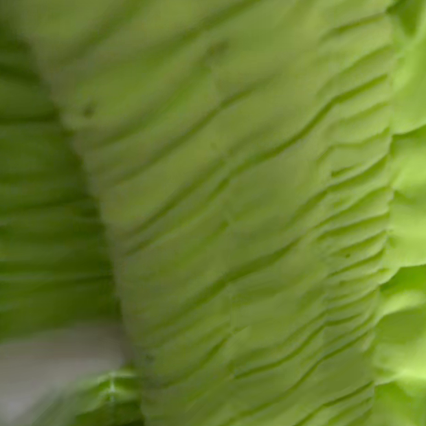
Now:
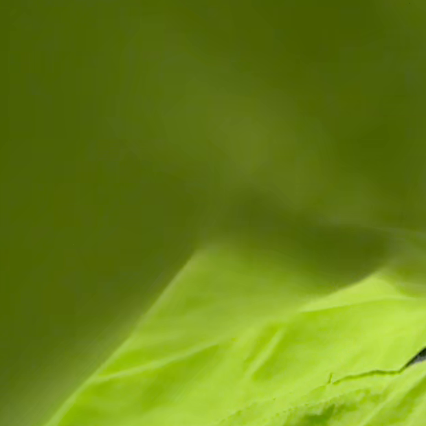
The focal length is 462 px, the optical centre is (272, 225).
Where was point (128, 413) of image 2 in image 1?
out of view
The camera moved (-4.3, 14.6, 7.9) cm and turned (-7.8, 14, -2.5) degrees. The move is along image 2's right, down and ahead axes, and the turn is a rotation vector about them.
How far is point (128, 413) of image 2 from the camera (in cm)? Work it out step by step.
Same point in image 1: out of view, so can't triangulate
Estimated depth ≈ 10.5 cm
